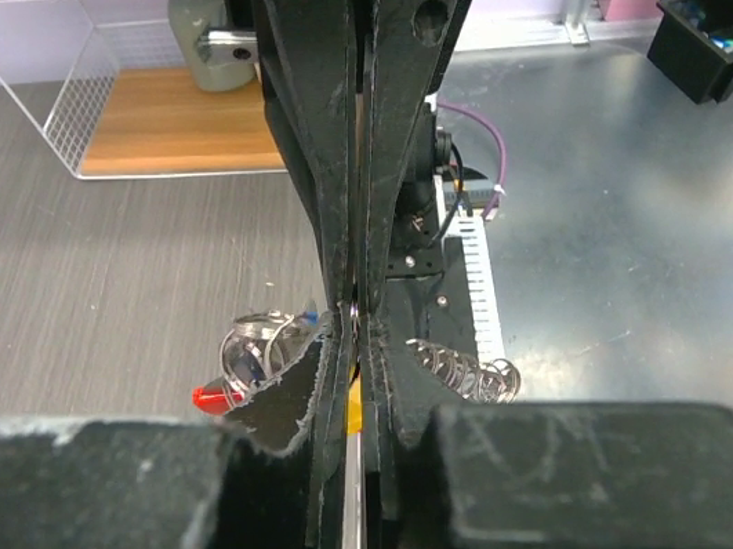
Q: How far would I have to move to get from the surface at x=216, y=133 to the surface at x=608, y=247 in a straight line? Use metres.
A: approximately 0.473 m
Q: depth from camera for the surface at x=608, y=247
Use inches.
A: approximately 22.0 in
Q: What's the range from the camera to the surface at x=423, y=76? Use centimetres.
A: approximately 12.2 cm
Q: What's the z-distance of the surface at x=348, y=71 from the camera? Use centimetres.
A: approximately 12.1 cm
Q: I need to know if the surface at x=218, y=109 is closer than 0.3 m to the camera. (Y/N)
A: N
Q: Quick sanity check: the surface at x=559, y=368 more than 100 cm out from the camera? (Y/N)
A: N
